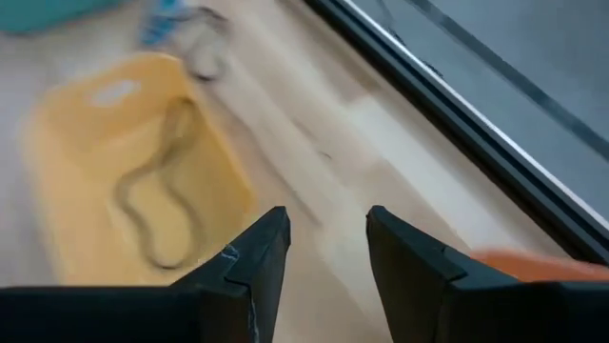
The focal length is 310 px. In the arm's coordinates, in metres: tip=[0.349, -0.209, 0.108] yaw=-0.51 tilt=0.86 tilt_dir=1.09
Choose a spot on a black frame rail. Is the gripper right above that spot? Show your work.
Black frame rail: pixel (574, 229)
Spot straight below the gripper: (323, 276)
Gap right in the picture ~ 0.166 m
Gap up in the picture ~ 0.027 m
Picture right, in the arm's axes = (cos(yaw), sin(yaw)) = (cos(-0.51), sin(-0.51)) = (0.873, -0.488)
Picture up, in the arm's axes = (-sin(yaw), cos(yaw)) = (0.488, 0.873)
Move = gap right * picture right + gap up * picture up = 0.166 * (0.873, -0.488) + 0.027 * (0.488, 0.873) = (0.158, -0.057) m
Target = tip + move = (0.349, -0.209) + (0.158, -0.057) = (0.507, -0.266) m
Length of the move = sqrt(0.158**2 + (-0.057)**2) = 0.168 m
Lined up (within 0.02 m)? 0.168 >= 0.02, so no
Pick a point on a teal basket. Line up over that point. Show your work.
Teal basket: pixel (29, 15)
Spot straight below the gripper: (323, 276)
Gap right in the picture ~ -0.272 m
Gap up in the picture ~ 0.227 m
Picture right, in the arm's axes = (cos(yaw), sin(yaw)) = (cos(-0.51), sin(-0.51)) = (0.873, -0.488)
Picture up, in the arm's axes = (-sin(yaw), cos(yaw)) = (0.488, 0.873)
Move = gap right * picture right + gap up * picture up = -0.272 * (0.873, -0.488) + 0.227 * (0.488, 0.873) = (-0.127, 0.331) m
Target = tip + move = (0.349, -0.209) + (-0.127, 0.331) = (0.222, 0.122) m
Length of the move = sqrt((-0.127)**2 + 0.331**2) = 0.355 m
Already lined up (within 0.02 m)? 0.355 >= 0.02, so no
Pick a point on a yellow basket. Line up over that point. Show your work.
Yellow basket: pixel (93, 128)
Spot straight below the gripper: (323, 276)
Gap right in the picture ~ -0.168 m
Gap up in the picture ~ 0.099 m
Picture right, in the arm's axes = (cos(yaw), sin(yaw)) = (cos(-0.51), sin(-0.51)) = (0.873, -0.488)
Picture up, in the arm's axes = (-sin(yaw), cos(yaw)) = (0.488, 0.873)
Move = gap right * picture right + gap up * picture up = -0.168 * (0.873, -0.488) + 0.099 * (0.488, 0.873) = (-0.098, 0.168) m
Target = tip + move = (0.349, -0.209) + (-0.098, 0.168) = (0.251, -0.041) m
Length of the move = sqrt((-0.098)**2 + 0.168**2) = 0.194 m
Already lined up (within 0.02 m)? 0.194 >= 0.02, so no
